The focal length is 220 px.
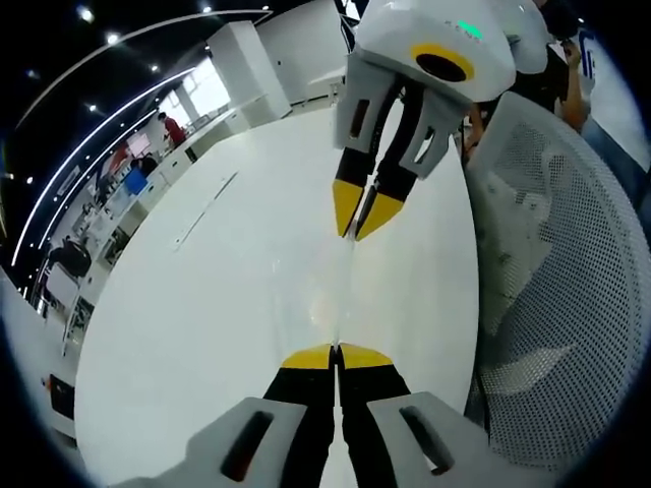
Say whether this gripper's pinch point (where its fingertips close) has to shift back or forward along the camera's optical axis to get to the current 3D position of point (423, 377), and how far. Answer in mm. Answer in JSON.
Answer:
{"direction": "forward", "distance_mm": 36}

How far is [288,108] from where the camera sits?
3935mm

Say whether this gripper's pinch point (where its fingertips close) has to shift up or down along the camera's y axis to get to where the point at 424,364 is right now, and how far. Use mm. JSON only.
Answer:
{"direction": "down", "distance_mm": 60}

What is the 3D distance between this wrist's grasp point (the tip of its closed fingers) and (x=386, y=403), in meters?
0.070

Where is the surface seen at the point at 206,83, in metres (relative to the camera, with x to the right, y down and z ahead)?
(-3.127, -4.109, 3.564)

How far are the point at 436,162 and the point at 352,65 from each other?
83 mm

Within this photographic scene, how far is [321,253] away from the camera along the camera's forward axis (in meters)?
0.292

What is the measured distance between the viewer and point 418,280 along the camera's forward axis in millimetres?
224

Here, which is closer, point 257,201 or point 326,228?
point 326,228

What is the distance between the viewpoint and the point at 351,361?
0.089m

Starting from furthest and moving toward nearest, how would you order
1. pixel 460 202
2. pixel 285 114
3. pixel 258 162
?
pixel 285 114, pixel 258 162, pixel 460 202

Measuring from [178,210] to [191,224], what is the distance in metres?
0.186

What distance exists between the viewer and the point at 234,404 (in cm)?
18.7

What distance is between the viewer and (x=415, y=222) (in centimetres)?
27.5

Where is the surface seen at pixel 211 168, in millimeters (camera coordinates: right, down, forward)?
(-492, -323, 744)

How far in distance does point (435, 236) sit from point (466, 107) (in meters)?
0.180

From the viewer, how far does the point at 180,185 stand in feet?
2.579

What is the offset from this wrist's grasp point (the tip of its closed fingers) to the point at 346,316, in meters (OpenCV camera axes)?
(0.019, 0.025, 0.101)

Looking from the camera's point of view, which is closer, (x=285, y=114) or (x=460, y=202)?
(x=460, y=202)

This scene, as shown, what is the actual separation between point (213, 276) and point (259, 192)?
0.216 m

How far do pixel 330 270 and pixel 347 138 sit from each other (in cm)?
17.6

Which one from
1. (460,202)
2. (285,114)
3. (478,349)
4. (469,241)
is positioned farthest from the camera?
(285,114)

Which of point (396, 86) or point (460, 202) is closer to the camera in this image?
point (396, 86)

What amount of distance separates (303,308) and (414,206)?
20.5cm

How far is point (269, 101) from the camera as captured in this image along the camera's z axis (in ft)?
11.185

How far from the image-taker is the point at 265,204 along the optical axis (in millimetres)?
414

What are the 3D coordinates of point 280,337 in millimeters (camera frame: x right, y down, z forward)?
(-60, 105, 232)
